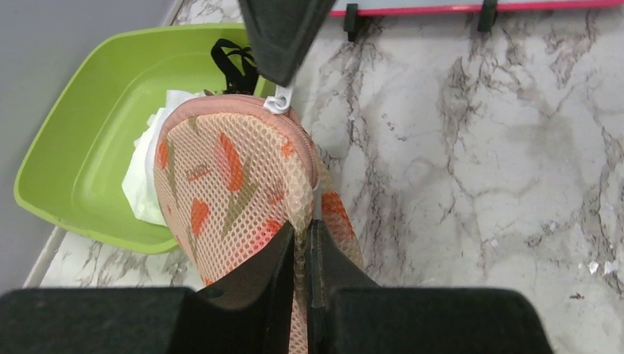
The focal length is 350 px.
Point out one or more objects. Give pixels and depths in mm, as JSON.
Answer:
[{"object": "small black-and-orange garment", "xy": [232, 65], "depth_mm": 442}]

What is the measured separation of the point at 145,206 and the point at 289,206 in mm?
373

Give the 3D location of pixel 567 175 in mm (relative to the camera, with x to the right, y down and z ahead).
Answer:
(212, -2, 279)

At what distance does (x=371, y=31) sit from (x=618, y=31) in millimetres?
244

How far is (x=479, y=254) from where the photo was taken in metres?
0.281

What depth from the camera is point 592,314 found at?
237 mm

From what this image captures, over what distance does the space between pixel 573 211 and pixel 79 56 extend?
26.10 inches

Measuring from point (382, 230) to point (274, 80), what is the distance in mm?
222

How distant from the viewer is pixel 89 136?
537mm

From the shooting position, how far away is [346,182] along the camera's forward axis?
0.358 metres

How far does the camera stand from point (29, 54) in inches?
19.13

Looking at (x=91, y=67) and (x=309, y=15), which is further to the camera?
(x=91, y=67)

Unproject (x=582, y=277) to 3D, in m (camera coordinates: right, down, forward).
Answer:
(0.201, 0.074, 0.248)

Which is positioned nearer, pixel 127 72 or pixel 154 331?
pixel 154 331

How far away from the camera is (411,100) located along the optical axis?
36.7cm

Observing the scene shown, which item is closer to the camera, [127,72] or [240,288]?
[240,288]

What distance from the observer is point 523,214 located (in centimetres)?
28.0

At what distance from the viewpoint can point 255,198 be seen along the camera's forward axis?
0.514 ft
